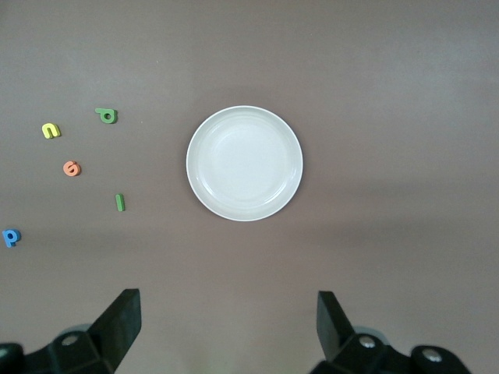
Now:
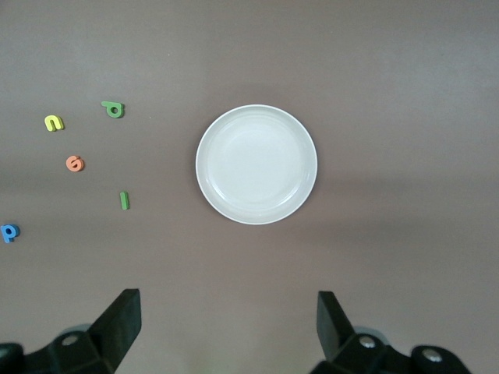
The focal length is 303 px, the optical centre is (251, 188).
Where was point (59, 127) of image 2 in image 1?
[56, 134]
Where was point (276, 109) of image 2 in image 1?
[261, 109]
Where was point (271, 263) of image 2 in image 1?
[264, 259]
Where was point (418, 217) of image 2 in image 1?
[404, 210]
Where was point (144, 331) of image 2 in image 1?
[144, 330]
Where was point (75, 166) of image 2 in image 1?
[72, 171]
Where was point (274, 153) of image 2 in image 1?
[262, 151]
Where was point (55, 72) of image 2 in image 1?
[51, 82]
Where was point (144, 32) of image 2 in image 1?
[133, 41]
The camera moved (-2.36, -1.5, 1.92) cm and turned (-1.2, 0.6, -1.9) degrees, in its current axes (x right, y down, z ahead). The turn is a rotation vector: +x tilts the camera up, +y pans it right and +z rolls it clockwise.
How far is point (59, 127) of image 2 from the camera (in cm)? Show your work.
In image 1: (56, 134)
Lens distortion: small
With the camera's turn undone = (56, 134) rotated by (1.2, -0.6, 1.9) degrees = (53, 120)
Parallax in y = 120 − 127 = -7 px, too small to triangulate
Estimated depth ≈ 49.5 cm
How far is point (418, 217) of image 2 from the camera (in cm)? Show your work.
In image 1: (404, 210)
Lens distortion: small
With the camera's turn undone = (404, 210) rotated by (1.2, -0.6, 1.9) degrees = (399, 209)
Parallax in x = 399 − 418 = -19 px
Pixels from centre = 399 − 251 = 148 px
Depth = (focal length × move right − pixels from centre × move ahead) ÷ parallax = (303 × (-2.36) − 148 × 1.92) ÷ (-19) = (-715.08 − 284.16) ÷ (-19) = -999.24 ÷ (-19) = 52.6 cm
